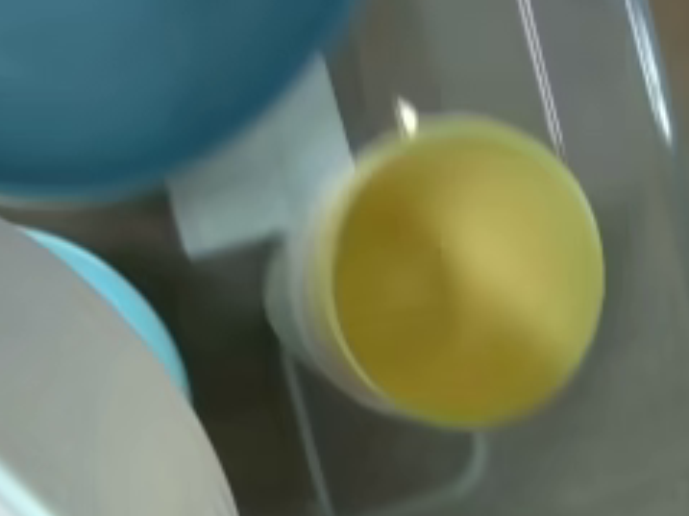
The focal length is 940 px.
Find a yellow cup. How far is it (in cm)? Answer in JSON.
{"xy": [433, 292], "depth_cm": 25.1}
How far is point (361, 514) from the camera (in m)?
0.360
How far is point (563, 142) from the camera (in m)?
0.381
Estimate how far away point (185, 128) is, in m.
0.298
